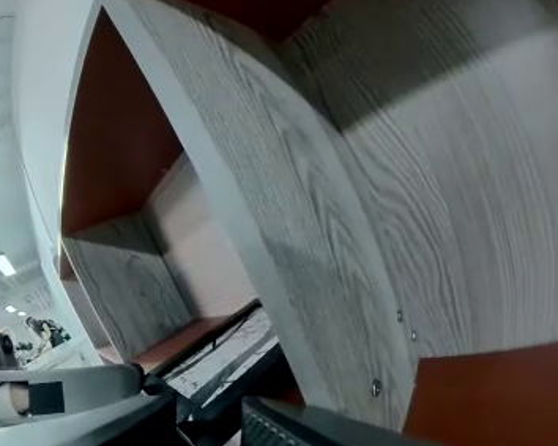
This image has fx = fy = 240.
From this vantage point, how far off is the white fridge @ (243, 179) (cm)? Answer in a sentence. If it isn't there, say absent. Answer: absent
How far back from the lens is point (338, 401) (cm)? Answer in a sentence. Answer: As far as I can tell, point (338, 401) is 6.7 centimeters from the camera.
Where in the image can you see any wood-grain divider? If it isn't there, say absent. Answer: (264, 246)
